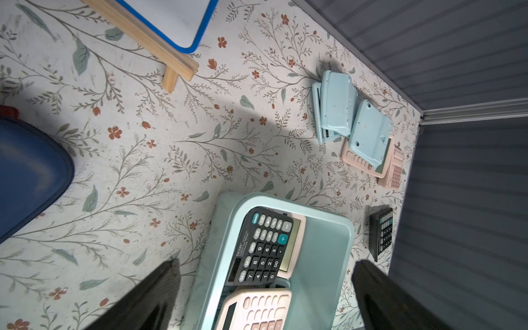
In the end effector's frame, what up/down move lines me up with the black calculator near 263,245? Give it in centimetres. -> Down: 16.1 centimeters
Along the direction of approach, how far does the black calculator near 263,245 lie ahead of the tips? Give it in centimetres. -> Approximately 15.4 centimeters
